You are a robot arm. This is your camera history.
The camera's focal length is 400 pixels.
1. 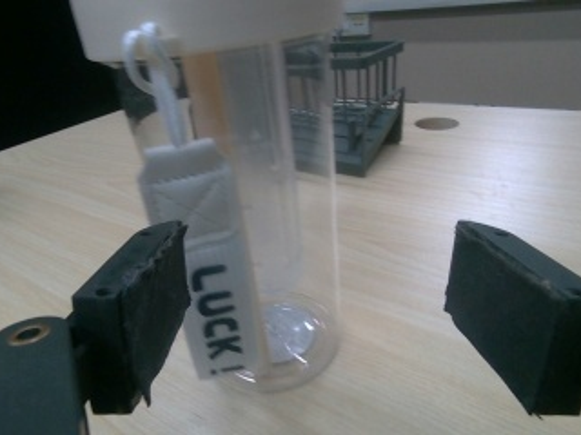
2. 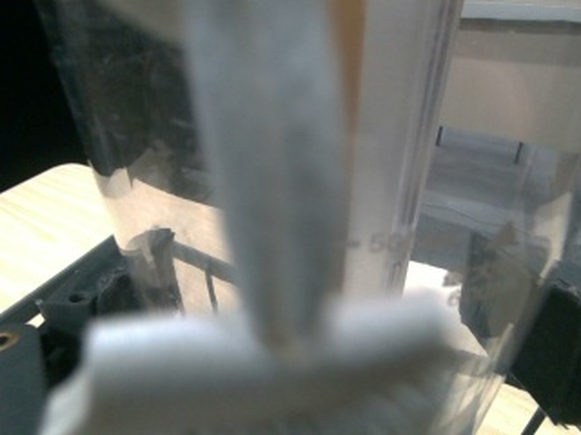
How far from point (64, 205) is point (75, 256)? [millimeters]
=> 95 mm
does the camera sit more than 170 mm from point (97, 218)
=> yep
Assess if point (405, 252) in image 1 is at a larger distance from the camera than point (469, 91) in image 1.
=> nope
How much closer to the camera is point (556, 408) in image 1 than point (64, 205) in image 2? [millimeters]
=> 333 mm
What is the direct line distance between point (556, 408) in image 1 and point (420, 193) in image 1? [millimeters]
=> 268 mm
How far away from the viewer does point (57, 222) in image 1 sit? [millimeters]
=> 346 mm
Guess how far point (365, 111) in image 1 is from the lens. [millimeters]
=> 384 mm
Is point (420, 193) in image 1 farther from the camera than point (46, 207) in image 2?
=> nope
